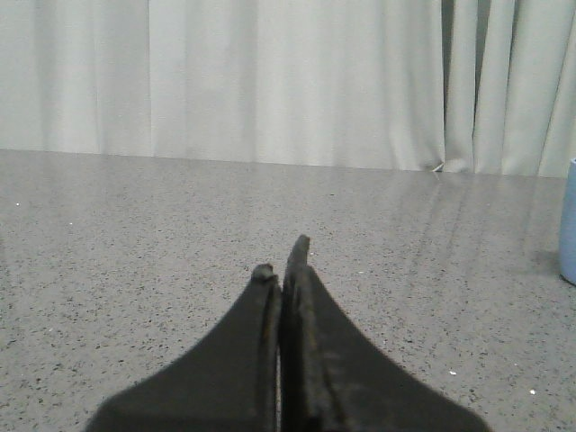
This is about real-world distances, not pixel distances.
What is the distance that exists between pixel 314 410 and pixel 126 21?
76.6cm

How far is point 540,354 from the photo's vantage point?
292 mm

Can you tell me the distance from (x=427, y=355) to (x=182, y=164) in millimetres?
568

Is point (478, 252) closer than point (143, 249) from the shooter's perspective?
No

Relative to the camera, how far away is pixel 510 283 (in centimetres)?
38.7

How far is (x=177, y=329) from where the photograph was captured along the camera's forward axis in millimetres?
294

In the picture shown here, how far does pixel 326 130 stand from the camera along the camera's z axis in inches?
31.01

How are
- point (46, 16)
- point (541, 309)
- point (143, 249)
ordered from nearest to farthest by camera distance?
point (541, 309) < point (143, 249) < point (46, 16)

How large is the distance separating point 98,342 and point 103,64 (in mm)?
581

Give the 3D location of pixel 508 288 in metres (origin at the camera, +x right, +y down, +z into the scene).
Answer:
(0.188, 0.079, 0.380)

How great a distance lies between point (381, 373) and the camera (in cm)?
7.0

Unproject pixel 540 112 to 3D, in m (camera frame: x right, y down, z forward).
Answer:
(0.443, -0.146, 0.784)

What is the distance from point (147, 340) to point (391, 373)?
245 mm

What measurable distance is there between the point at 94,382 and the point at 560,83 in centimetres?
83.6

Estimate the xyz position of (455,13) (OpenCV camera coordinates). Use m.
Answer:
(0.272, -0.296, 0.724)

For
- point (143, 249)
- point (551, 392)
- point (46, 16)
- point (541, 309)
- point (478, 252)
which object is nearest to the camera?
point (551, 392)

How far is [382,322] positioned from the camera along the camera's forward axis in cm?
31.7

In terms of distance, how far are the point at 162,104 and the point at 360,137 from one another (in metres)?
0.350

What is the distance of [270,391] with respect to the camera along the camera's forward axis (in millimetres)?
72

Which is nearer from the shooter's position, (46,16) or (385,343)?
(385,343)

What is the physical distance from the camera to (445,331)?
1.021 ft

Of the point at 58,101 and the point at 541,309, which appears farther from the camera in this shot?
the point at 58,101

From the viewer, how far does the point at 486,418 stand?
23.5cm
